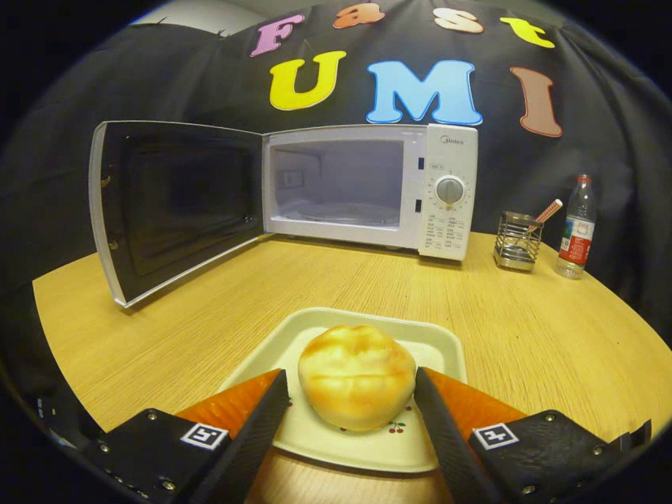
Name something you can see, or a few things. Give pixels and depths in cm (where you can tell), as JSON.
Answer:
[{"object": "round golden bun", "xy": [357, 375], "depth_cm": 12.0}, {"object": "white microwave", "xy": [447, 192], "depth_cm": 35.9}, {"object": "wire holder", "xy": [518, 242]}, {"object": "pale square tray", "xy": [427, 344], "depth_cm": 20.2}, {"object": "plastic bottle", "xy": [576, 227]}]

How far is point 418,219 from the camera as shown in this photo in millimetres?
408

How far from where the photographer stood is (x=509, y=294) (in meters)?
0.301

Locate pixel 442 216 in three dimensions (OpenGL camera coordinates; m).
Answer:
(0.165, 0.066, -0.378)

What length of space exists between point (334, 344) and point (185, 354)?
0.155 metres

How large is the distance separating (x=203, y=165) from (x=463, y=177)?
39.9 cm

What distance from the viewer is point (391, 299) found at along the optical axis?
0.299 m

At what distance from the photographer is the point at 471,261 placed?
16.89 inches

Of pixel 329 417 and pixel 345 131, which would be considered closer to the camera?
pixel 329 417

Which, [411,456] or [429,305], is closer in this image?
[411,456]

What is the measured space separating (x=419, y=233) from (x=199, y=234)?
359 millimetres

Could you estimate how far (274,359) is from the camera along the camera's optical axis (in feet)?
0.603

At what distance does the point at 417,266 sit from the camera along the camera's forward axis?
15.99 inches

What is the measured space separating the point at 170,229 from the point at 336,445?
36.1cm

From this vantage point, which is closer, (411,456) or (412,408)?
(411,456)

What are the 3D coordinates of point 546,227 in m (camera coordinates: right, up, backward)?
(0.630, 0.102, -0.589)

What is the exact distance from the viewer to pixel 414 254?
460 mm

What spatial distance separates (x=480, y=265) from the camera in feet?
1.332
